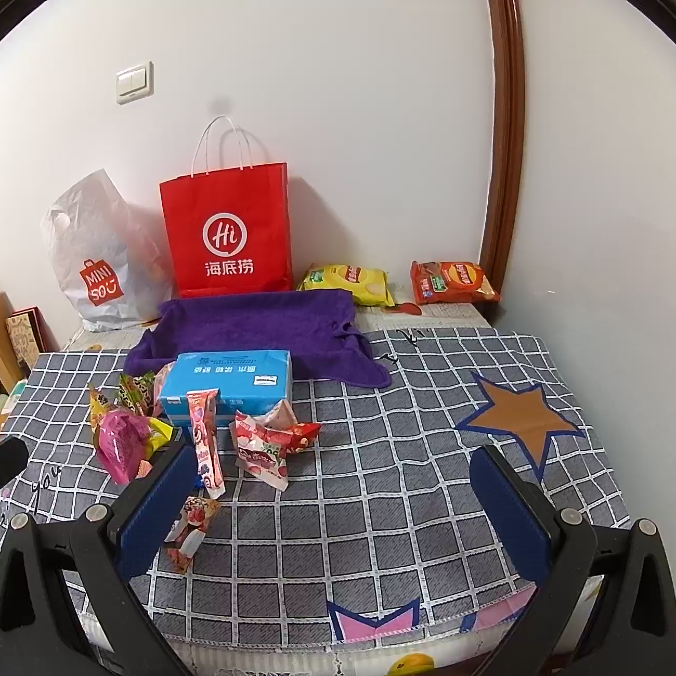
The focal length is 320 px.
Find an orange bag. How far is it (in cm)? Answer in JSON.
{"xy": [436, 282], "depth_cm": 64.4}
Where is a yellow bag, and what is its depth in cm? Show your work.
Location: (369, 285)
Endpoints: (303, 279), (387, 289)
Apparent size = √((387 − 303)² + (289 − 279)²) = 85 px
True size ≈ 16.8 cm
Depth = focal length × true size / apparent size = 320 × 16.8 / 85 = 63.2 cm
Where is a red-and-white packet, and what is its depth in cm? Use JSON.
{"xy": [202, 402], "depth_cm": 32.4}
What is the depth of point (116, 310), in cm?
54.0
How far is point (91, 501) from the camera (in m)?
0.253
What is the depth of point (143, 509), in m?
0.067
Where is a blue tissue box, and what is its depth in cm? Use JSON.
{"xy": [250, 381], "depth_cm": 35.5}
